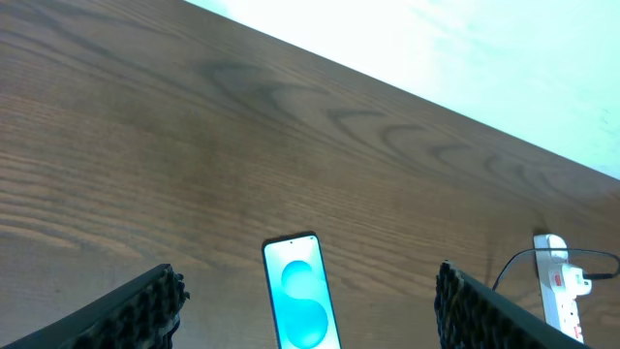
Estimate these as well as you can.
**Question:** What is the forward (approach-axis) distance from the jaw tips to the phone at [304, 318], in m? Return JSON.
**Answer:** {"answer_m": 0.190}

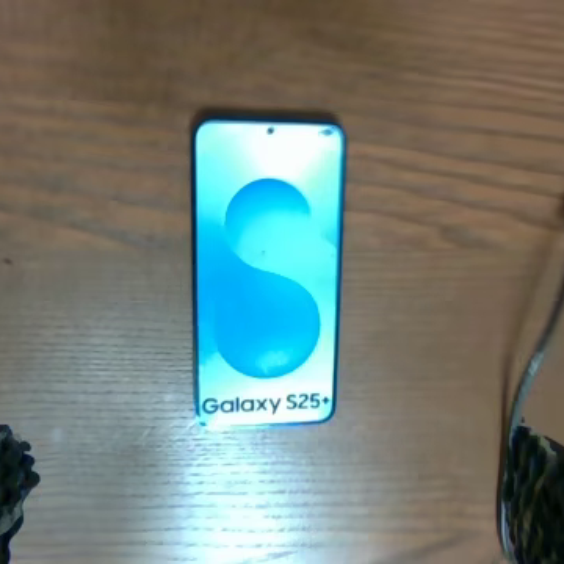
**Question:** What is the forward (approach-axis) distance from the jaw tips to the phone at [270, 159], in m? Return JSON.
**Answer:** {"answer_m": 0.174}

